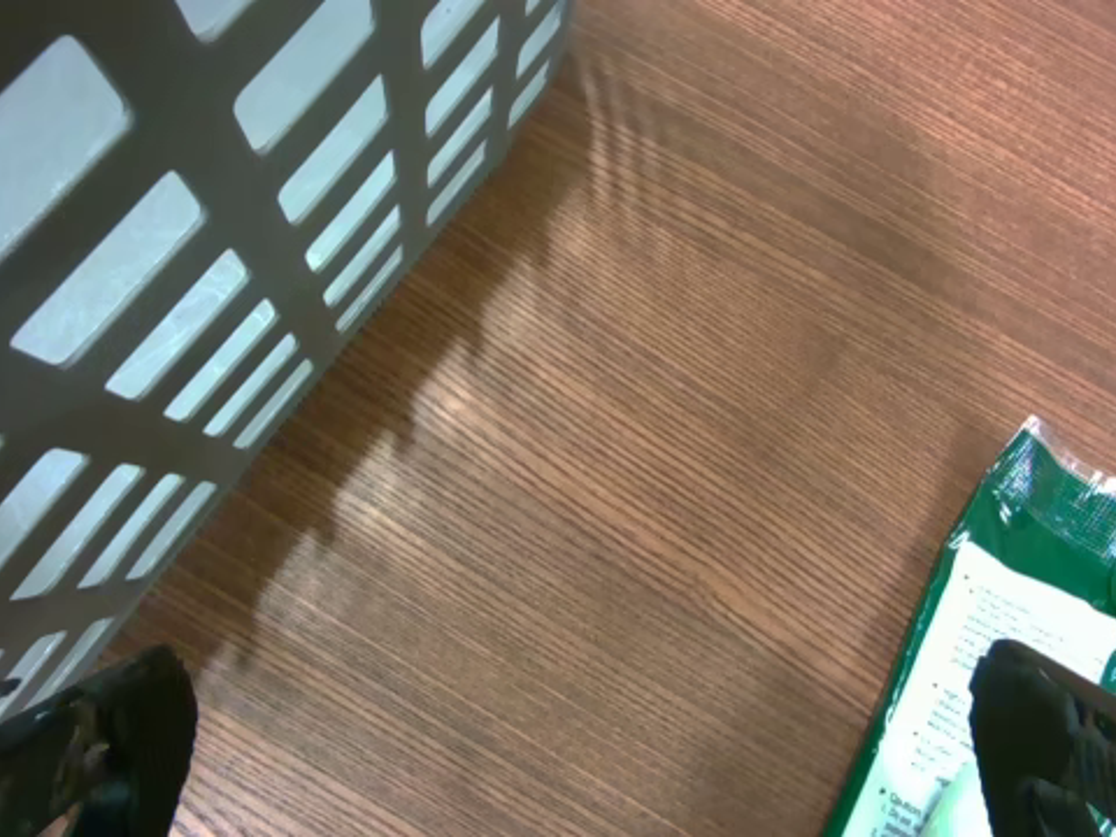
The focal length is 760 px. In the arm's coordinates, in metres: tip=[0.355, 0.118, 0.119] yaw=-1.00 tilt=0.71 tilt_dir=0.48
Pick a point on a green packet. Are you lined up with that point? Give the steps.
Green packet: at (1052, 607)
Where the gripper would land if it went straight down: (548, 644)
Offset right in the image ≈ 0.152 m
Offset up in the image ≈ 0.011 m
Image right, in the arm's axes = (cos(yaw), sin(yaw)) = (cos(-1.00), sin(-1.00)) = (0.540, -0.841)
Image up, in the arm's axes = (-sin(yaw), cos(yaw)) = (0.841, 0.540)
Move = offset right × image right + offset up × image up = 0.152 × (0.540, -0.841) + 0.011 × (0.841, 0.540) = (0.091, -0.122) m
Goal = tip + move = (0.355, 0.118) + (0.091, -0.122) = (0.446, -0.004) m
Distance to move = √(0.091² + (-0.122)²) = 0.152 m
Lined up (within 0.02 m)? 0.152 ≥ 0.02, so no
